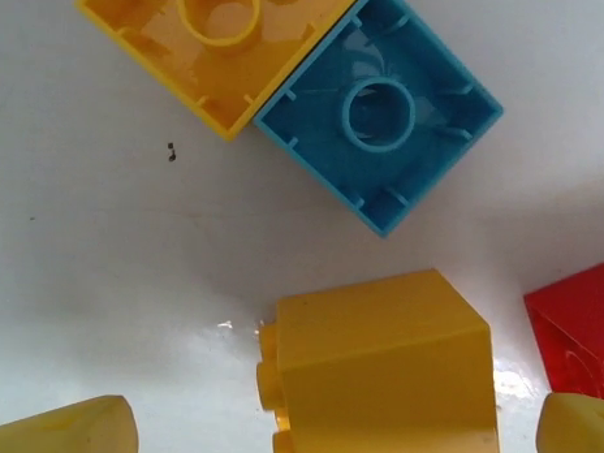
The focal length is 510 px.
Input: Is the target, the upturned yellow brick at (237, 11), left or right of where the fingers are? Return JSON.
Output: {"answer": "left"}
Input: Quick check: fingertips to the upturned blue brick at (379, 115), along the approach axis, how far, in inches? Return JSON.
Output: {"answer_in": 1.1}
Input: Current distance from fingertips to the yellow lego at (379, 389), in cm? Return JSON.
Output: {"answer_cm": 1.0}
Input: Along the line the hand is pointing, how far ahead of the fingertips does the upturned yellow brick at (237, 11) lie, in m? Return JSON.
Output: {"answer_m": 0.041}
